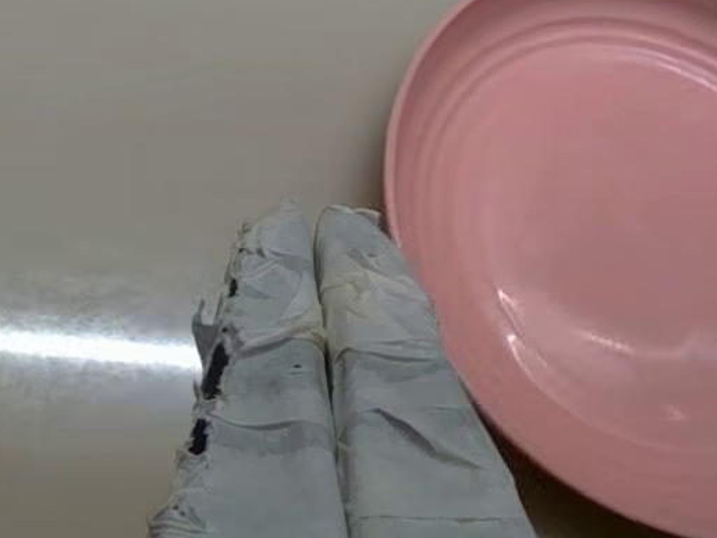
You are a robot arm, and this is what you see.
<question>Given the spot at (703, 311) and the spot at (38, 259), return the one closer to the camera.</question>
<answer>the spot at (38, 259)</answer>
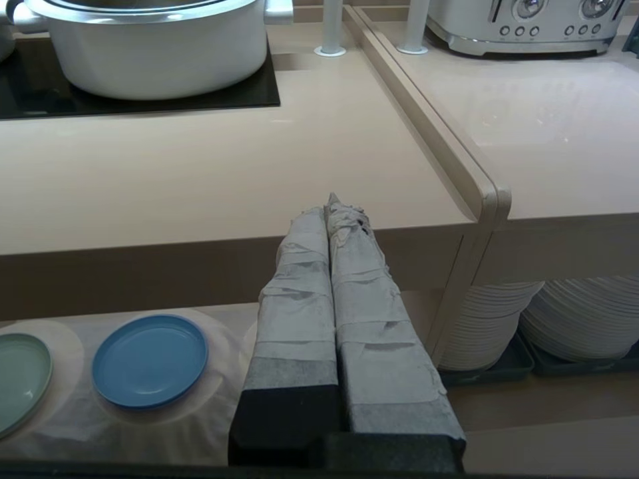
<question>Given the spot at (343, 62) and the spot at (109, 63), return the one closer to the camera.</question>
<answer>the spot at (109, 63)</answer>
